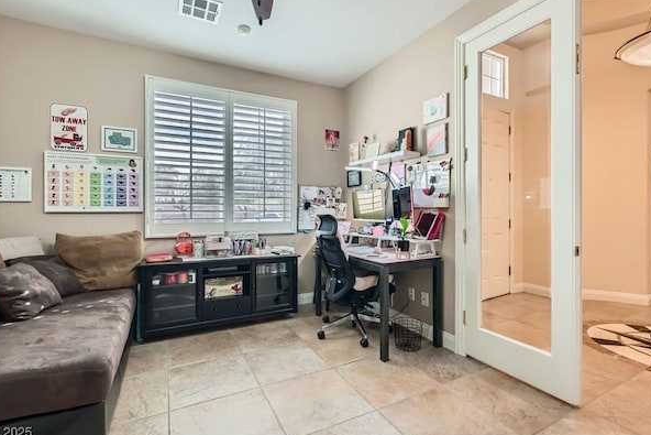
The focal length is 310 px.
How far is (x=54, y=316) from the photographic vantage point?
6.21 feet

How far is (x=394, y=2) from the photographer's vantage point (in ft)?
7.97

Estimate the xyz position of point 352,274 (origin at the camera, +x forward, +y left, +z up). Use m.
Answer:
(2.67, -0.23, -0.49)

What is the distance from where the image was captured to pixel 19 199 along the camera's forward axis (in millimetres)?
2600

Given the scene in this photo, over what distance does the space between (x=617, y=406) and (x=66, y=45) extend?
4935 mm

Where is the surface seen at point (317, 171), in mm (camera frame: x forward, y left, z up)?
(3977, 107, 602)

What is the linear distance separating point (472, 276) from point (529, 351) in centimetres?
60

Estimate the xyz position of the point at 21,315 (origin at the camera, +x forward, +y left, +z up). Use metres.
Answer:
(1.81, 1.78, -0.57)

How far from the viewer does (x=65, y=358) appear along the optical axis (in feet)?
4.59

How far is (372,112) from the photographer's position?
360 cm

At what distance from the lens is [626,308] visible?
11.9 feet

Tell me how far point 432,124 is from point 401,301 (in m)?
1.75

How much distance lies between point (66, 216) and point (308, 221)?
94.7 inches

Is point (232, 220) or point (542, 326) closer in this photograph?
point (542, 326)

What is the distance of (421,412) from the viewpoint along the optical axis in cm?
181

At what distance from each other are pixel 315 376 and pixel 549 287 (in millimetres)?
1664

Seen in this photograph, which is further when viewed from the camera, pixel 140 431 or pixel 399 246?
pixel 399 246

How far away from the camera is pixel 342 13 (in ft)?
8.36

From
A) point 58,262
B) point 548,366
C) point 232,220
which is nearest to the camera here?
point 548,366

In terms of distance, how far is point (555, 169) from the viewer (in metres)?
1.91

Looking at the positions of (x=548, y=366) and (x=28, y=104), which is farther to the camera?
(x=28, y=104)

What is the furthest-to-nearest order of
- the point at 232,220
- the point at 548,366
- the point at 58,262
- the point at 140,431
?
the point at 232,220
the point at 58,262
the point at 548,366
the point at 140,431

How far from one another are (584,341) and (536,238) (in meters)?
1.33
